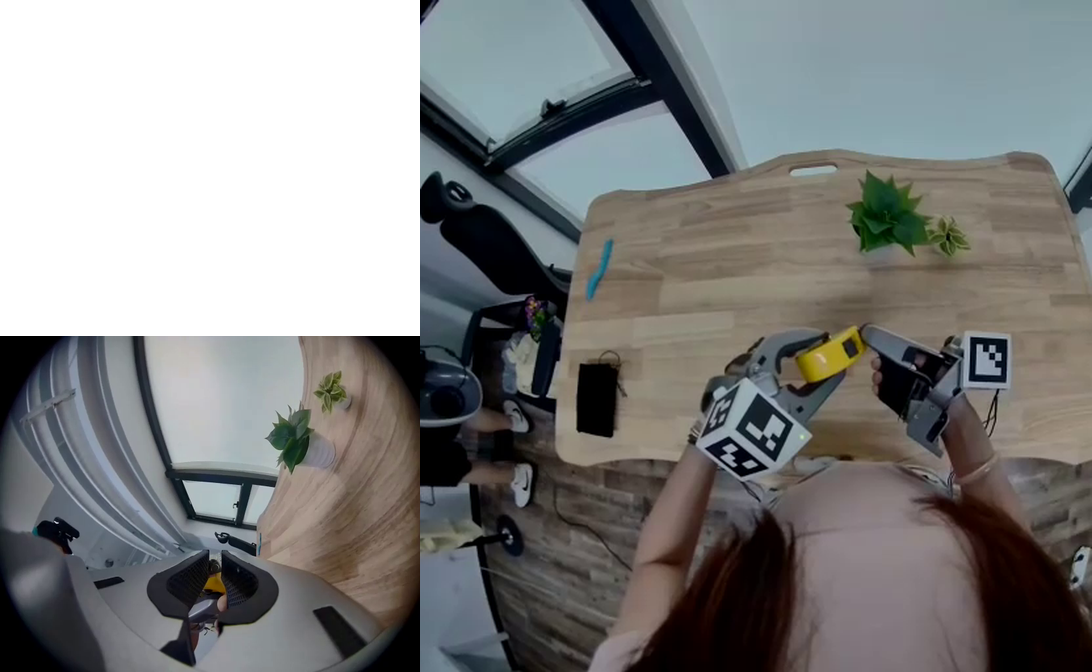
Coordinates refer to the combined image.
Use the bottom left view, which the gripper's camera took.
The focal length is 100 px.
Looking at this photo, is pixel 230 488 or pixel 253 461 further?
pixel 230 488

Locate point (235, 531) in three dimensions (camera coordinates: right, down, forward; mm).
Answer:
(305, 434, 1514)

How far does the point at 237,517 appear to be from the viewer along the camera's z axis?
1414mm

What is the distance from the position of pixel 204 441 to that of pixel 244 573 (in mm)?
935

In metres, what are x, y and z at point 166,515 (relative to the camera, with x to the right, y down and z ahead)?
(-0.674, 0.153, 1.277)

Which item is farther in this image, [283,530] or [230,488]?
[230,488]

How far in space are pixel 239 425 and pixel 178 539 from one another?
2.072m

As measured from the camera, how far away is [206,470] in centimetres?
94.6

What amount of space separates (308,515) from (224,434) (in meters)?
0.776

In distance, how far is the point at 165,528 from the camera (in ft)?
4.791

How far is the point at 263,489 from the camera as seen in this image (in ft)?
3.083

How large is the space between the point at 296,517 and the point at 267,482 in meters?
0.595

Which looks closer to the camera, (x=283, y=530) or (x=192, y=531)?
(x=283, y=530)

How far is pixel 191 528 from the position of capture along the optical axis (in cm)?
157.6

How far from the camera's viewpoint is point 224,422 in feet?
2.060

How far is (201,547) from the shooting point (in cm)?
207.2

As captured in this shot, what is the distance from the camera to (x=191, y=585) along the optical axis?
7.4 cm
